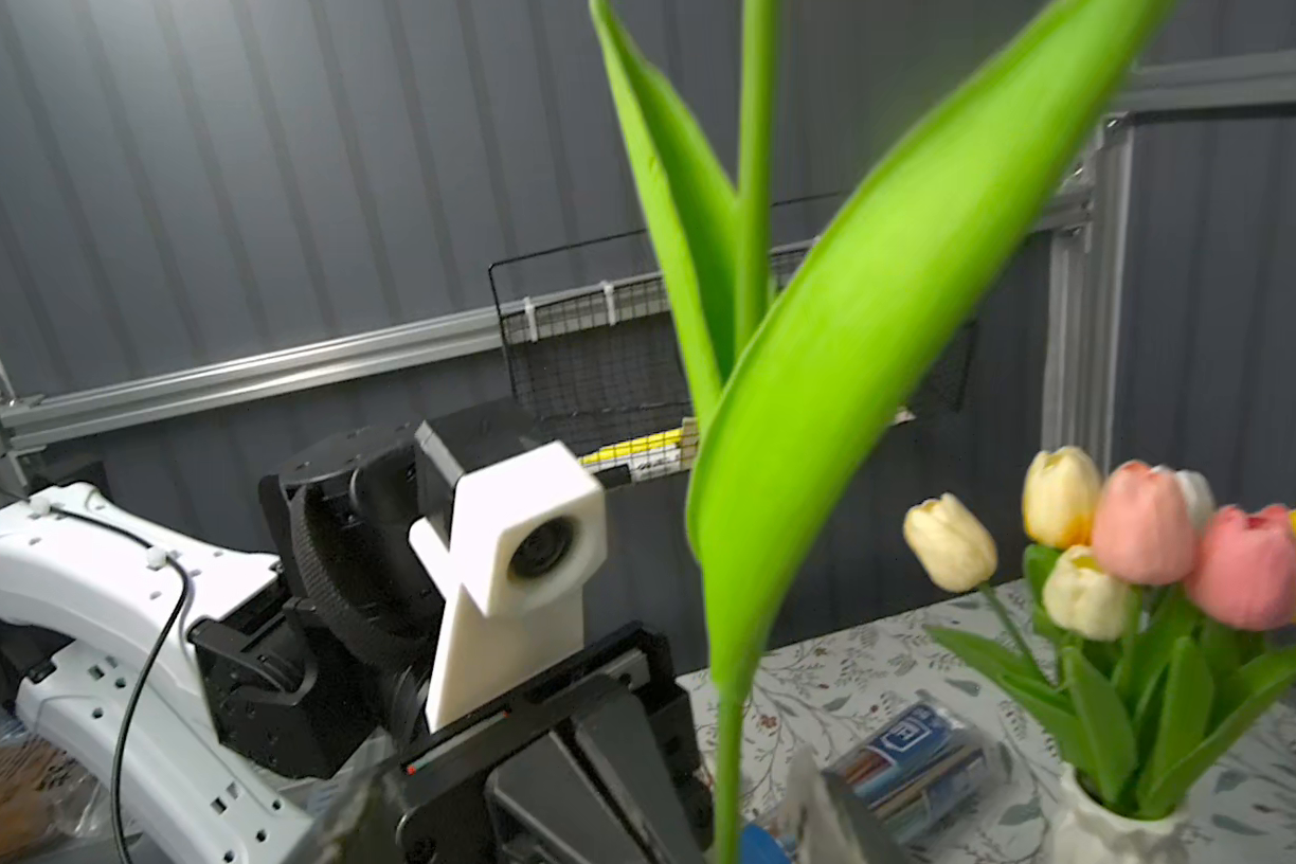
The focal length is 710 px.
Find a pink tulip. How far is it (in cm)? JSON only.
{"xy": [1146, 540], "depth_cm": 28.0}
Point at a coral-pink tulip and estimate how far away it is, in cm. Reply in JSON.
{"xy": [1244, 585], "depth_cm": 27.3}
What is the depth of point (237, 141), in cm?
57.6
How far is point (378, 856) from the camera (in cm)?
8.0
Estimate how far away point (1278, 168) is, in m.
0.530
